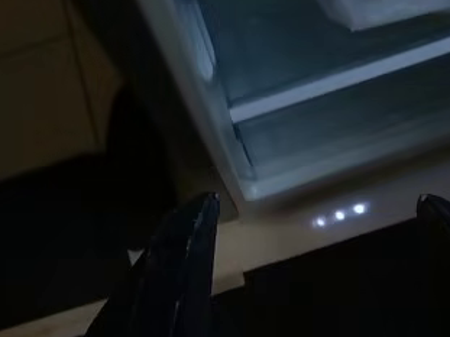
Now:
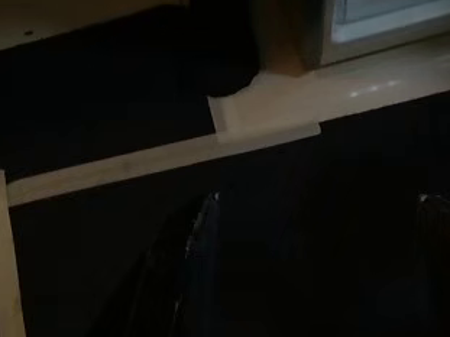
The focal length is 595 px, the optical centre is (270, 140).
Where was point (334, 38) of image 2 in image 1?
[247, 196]
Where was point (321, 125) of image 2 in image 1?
[246, 275]
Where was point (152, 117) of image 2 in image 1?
[71, 276]
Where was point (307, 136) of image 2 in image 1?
[232, 288]
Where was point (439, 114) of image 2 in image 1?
[362, 257]
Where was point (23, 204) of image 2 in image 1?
out of view
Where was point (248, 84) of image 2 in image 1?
hidden
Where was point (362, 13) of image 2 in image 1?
[274, 170]
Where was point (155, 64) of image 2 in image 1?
[73, 218]
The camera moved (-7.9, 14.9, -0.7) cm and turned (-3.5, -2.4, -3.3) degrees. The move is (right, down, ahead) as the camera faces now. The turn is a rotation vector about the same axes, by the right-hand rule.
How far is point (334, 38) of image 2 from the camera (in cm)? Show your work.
In image 1: (247, 196)
Lens distortion: small
Without the rotation = (247, 196) rotated by (3.5, 2.4, 3.3) degrees = (270, 159)
Disparity in y = 159 - 38 = 121 px
Pixels from centre = 159 - 140 = 19 px
Depth = (focal length * move down - pixels from centre * move ahead) / disparity = (595 * 14.9 - 19 * (-0.7)) / 121 = (8865.5 - (-13.3)) / 121 = 8878.8 / 121 = 73.4 cm
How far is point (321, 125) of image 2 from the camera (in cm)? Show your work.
In image 1: (246, 275)
Lens distortion: small
Without the rotation = (246, 275) rotated by (3.5, 2.4, 3.3) degrees = (264, 236)
Disparity in y = 236 - 125 = 111 px
Pixels from centre = 236 - 140 = 96 px
Depth = (focal length * move down - pixels from centre * move ahead) / disparity = (595 * 14.9 - 96 * (-0.7)) / 111 = (8865.5 - (-67.2)) / 111 = 8932.7 / 111 = 80.5 cm
